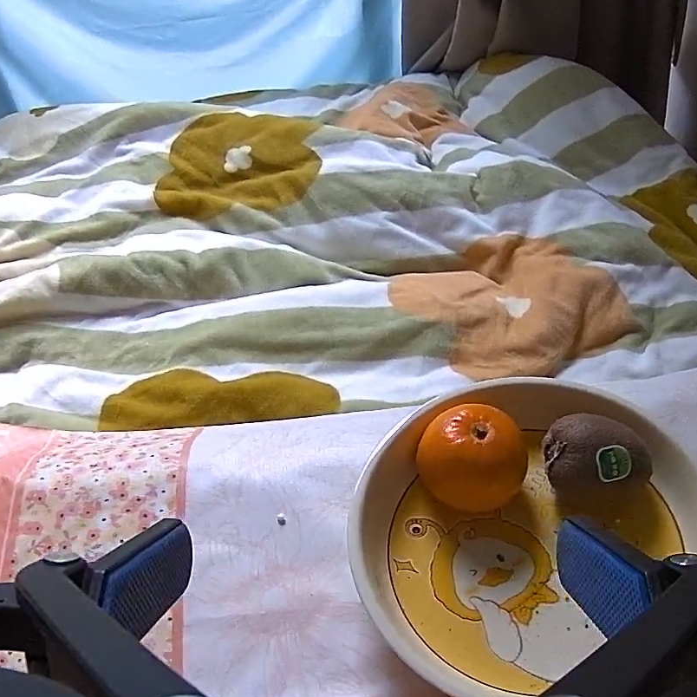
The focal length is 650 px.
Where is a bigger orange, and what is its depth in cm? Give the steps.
Pixel: (472, 457)
Edges: (422, 437), (524, 477)
Apparent size = √((524 - 422)² + (477 - 437)²) = 110 px
Physical size ≈ 5.6 cm
Depth = focal length × physical size / apparent size = 650 × 5.6 / 110 = 33.1 cm
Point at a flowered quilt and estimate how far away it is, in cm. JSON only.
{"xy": [323, 249], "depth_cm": 80.4}
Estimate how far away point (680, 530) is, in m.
0.319
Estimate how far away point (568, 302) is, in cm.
71.6
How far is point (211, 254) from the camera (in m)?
0.789
